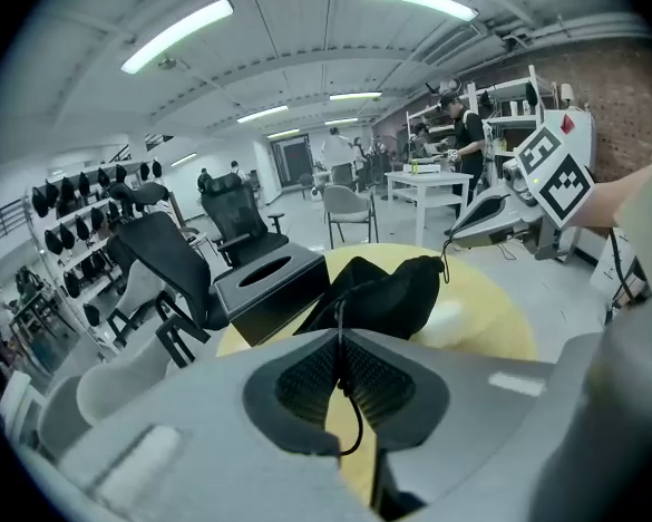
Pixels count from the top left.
Q: Which has the lower depth value, the point at 360,225 or the point at 293,280? Tell me briefly.
A: The point at 293,280 is the nearer one.
Q: How far from the camera would you say the point at 455,197 is, in m? Tell me briefly.
A: Its depth is about 1.26m.
Q: what depth is the point at 260,269 at
Answer in m. Tell me briefly.
A: The point at 260,269 sits about 0.33m away.
